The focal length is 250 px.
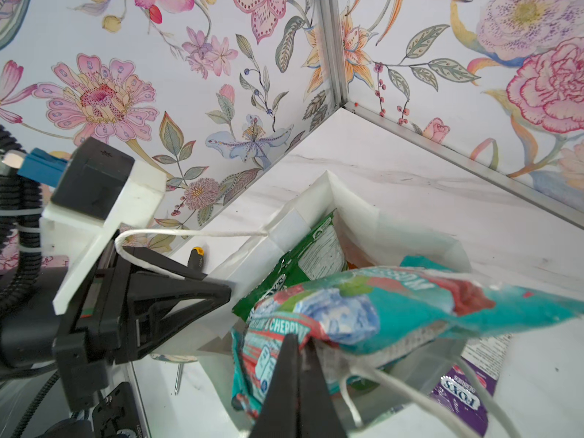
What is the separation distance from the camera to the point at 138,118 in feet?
1.431

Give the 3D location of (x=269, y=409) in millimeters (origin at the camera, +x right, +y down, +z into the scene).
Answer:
(-6, 45, 64)

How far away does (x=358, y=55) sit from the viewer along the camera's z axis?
551 millimetres

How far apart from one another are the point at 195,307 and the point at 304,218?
11.9 centimetres

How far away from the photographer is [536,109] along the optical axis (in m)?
0.364

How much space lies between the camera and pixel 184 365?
0.449 metres

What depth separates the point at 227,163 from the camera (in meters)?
0.606

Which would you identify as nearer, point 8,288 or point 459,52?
point 8,288

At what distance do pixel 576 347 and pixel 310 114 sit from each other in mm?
642

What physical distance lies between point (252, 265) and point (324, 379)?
161 millimetres

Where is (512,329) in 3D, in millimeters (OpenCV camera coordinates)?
(81, 38, 90)

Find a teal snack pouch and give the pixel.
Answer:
(408, 303)

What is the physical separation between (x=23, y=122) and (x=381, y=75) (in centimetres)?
64.6

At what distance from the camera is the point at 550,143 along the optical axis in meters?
0.378

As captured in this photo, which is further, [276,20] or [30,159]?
[276,20]

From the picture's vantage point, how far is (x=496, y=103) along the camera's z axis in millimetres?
400

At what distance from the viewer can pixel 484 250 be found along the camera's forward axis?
39.6 cm

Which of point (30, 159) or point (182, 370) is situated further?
point (182, 370)
